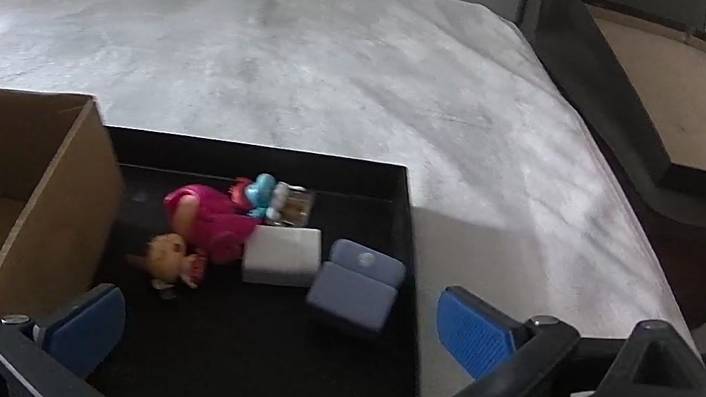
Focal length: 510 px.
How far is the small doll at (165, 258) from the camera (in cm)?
31.1
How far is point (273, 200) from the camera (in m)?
0.346
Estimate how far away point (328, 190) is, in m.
0.379
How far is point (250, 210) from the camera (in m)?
0.353
